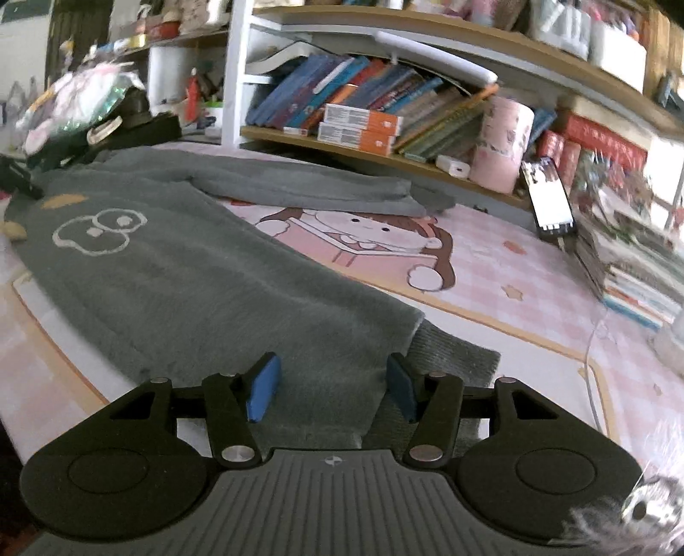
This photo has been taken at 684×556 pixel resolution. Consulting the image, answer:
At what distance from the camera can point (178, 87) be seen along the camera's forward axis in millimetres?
824

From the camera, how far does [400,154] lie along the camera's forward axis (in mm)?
581

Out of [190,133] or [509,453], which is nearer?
[509,453]

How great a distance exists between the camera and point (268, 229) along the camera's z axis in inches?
12.52

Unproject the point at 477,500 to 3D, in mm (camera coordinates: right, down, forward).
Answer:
(25, 36, 40)

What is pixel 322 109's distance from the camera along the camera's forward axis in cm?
60.8

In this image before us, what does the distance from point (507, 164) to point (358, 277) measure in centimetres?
38.1

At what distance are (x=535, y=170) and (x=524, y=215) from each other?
0.109 metres

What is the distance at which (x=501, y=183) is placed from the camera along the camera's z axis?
46.7 cm

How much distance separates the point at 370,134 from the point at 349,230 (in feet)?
1.004

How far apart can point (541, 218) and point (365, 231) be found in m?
0.336

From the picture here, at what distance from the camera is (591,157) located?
1.363 ft

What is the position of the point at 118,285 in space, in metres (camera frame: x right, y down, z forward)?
(-0.153, 0.000, 0.194)

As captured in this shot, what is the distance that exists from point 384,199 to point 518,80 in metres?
0.473

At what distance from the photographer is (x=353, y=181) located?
0.449m

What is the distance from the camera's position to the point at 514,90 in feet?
1.569

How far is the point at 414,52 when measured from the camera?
412 mm

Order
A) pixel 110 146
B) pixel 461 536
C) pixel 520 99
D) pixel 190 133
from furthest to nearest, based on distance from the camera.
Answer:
pixel 190 133
pixel 110 146
pixel 520 99
pixel 461 536

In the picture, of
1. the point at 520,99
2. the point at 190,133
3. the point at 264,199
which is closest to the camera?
the point at 264,199

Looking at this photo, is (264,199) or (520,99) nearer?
(264,199)

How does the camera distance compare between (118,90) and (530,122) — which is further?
(118,90)

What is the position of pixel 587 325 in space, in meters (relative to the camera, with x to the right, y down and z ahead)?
(0.265, 0.043, 0.249)

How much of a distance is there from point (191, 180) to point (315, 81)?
0.404 metres
